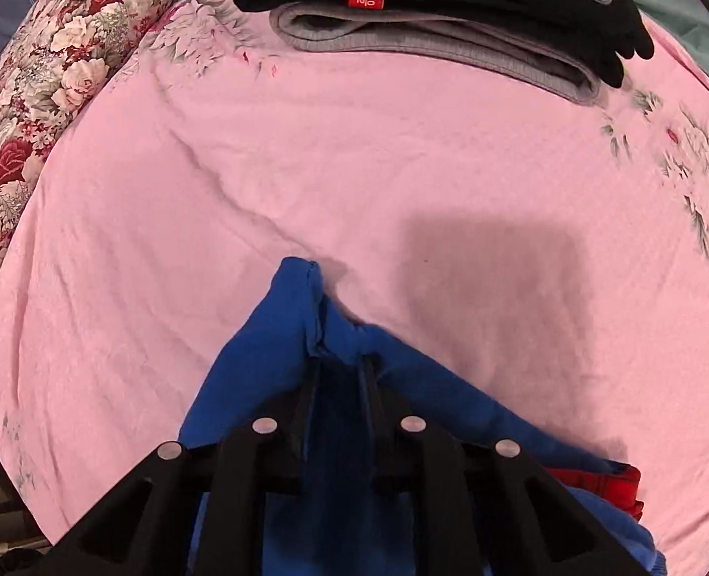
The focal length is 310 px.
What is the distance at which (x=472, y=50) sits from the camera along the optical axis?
0.515ft

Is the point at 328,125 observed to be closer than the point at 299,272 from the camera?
No

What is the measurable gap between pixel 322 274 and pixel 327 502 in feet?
0.337

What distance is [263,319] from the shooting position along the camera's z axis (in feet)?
0.413

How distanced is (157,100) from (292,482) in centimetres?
31.7

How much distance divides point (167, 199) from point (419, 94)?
0.178 meters

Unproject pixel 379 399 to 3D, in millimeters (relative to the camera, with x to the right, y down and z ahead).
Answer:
(8, 34, 91)

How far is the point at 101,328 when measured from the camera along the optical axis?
0.500 feet

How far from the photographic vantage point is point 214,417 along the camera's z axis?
10.6 cm

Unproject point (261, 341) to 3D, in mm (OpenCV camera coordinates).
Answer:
(-38, 22, 121)

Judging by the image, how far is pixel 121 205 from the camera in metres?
0.179

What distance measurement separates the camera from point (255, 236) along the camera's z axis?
154 mm

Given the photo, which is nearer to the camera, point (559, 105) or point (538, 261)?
point (538, 261)

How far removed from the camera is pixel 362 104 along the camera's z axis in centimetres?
16.9

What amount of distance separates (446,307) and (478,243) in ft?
0.117

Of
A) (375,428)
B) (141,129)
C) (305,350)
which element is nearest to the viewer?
(375,428)

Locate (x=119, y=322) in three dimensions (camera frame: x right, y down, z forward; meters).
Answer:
(-0.147, 0.022, 0.152)

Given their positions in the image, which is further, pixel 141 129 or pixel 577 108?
pixel 141 129

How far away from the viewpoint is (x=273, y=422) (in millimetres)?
76

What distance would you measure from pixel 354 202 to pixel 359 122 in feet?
0.185

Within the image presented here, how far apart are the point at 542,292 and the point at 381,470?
114 millimetres

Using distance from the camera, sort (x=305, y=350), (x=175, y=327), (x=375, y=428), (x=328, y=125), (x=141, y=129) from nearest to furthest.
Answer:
(x=375, y=428) < (x=305, y=350) < (x=175, y=327) < (x=328, y=125) < (x=141, y=129)

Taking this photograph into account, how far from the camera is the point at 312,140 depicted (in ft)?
0.545
